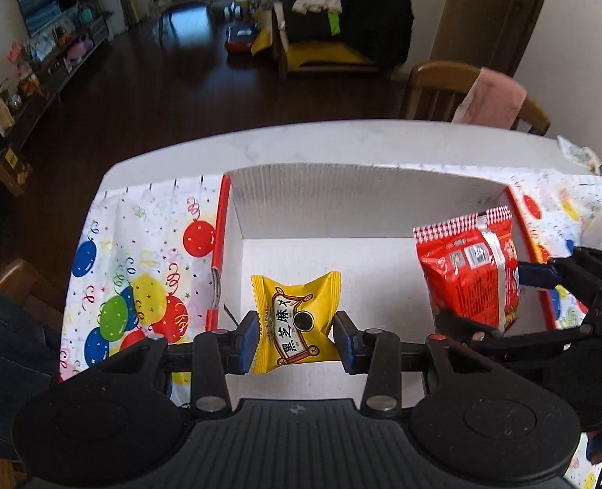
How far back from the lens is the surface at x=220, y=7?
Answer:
That's 255.1 cm.
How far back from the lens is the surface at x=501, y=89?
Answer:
That's 54.9 cm.
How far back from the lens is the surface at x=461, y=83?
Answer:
That's 58.5 cm.
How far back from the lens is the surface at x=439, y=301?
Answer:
That's 17.3 cm.
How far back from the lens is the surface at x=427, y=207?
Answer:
That's 28.0 cm.
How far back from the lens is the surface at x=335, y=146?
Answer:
That's 40.3 cm.
